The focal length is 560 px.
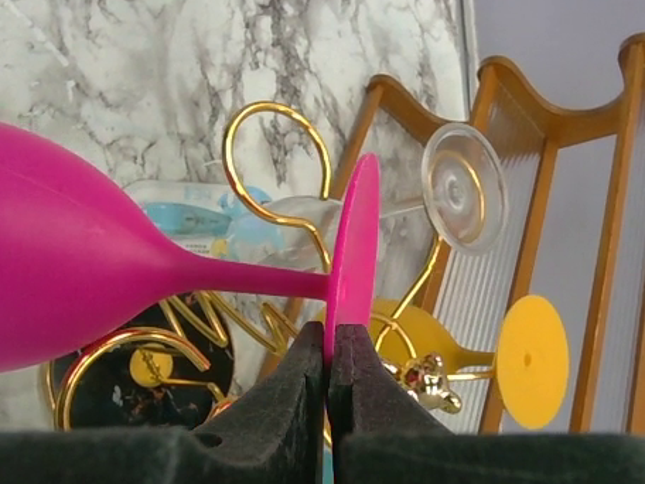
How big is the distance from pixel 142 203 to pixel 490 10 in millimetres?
613

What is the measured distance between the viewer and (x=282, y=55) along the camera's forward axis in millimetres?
611

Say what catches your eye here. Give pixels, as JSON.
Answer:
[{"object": "pink wine glass", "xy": [31, 262]}, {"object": "gold wire rack", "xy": [268, 105]}]

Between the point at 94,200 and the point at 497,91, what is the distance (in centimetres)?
53.0

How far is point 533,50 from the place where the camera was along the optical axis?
769 millimetres

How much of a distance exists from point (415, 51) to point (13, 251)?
692mm

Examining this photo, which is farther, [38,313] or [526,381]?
[526,381]

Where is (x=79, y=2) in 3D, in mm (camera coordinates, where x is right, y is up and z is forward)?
(-203, 201, 486)

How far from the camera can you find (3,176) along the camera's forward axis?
14.2 cm

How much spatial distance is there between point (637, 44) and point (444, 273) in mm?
269

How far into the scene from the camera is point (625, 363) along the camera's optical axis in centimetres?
42.2

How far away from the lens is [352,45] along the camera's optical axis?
67.9 centimetres

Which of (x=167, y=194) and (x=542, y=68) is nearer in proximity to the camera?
(x=167, y=194)

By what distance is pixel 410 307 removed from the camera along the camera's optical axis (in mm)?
382

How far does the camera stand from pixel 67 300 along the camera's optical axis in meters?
0.147

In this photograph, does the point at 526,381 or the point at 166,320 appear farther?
the point at 166,320

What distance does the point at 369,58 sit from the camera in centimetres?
69.3

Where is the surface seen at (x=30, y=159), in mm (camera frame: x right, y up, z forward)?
(-75, 21, 148)
